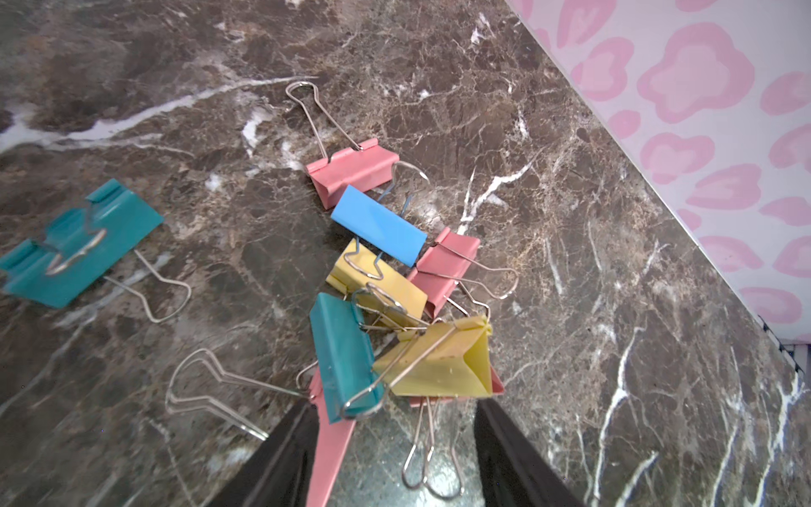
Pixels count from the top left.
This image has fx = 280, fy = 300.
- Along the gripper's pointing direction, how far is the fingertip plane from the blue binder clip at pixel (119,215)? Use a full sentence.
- For the fingertips to be even with the blue binder clip at pixel (119,215), the arm must advance 2.1 in.
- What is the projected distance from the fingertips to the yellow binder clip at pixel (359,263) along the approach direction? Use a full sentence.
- The yellow binder clip at pixel (359,263) lies ahead of the gripper tips, along the gripper axis, by 2.6 in.
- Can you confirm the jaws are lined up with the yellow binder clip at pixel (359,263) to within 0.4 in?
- nope
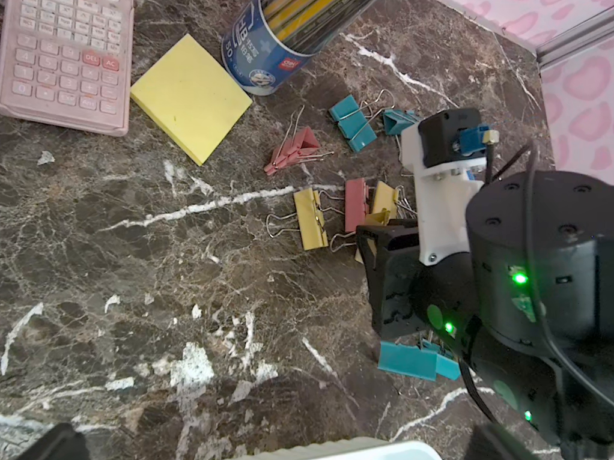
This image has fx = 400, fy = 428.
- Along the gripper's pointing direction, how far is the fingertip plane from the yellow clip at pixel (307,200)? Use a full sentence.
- For the fingertips to be even with the yellow clip at pixel (307,200), the arm must advance 10.6 in.
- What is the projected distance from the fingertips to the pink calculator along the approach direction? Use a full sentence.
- The pink calculator lies ahead of the gripper tips, along the gripper axis, by 9.5 in.
